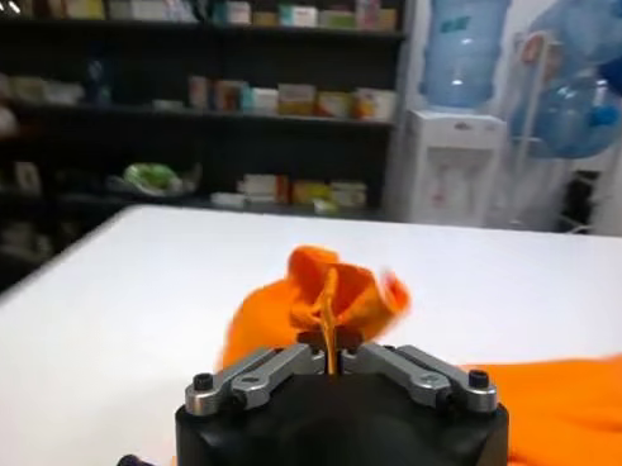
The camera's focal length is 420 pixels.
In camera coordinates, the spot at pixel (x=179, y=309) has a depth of 43.5 cm.
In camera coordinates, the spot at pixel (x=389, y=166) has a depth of 182.5 cm.
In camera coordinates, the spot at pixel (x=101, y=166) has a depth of 192.8 cm.
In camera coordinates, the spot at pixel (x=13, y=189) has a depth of 179.5 cm.
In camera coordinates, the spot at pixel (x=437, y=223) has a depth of 162.5 cm.
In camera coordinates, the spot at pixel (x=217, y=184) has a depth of 193.5 cm.
